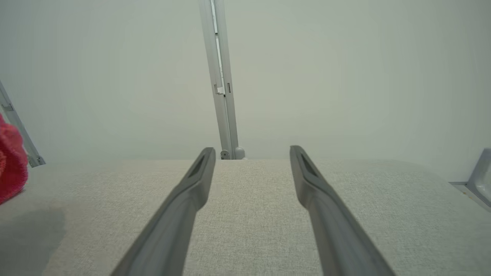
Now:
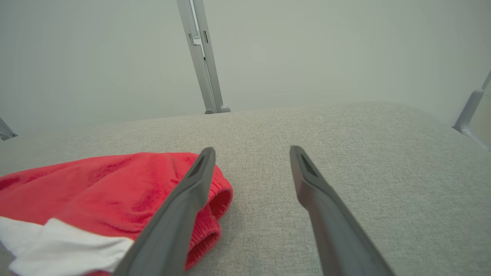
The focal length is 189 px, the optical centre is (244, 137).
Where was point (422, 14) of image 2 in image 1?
[428, 78]
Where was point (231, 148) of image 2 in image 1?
[250, 203]
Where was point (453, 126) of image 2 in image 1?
[466, 183]
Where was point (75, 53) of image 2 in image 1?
[111, 92]
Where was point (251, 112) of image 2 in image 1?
[267, 163]
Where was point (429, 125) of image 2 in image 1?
[439, 193]
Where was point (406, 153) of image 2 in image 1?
[417, 224]
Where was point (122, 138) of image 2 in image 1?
[148, 181]
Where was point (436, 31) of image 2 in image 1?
[443, 93]
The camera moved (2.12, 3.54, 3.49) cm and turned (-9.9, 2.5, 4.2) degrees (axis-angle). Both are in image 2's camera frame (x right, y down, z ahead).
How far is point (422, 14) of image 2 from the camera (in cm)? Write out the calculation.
Match in image 1: (428, 78)
Lens distortion: too large to triangulate
Depth ≈ 53.2 cm
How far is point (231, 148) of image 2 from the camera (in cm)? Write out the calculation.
Match in image 1: (250, 203)
Lens distortion: small
Without the rotation = (250, 203) rotated by (9.9, -2.5, -4.2) degrees = (245, 168)
Shift in y = 168 - 148 = 20 px
Pixels from centre = 168 - 137 = 31 px
Depth = (focal length · move down - pixels from centre · move ahead) / shift = (189 · 3.54 - 31 · 3.49) / 20 = (669.06 - 108.19) / 20 = 560.87 / 20 = 28.0 cm
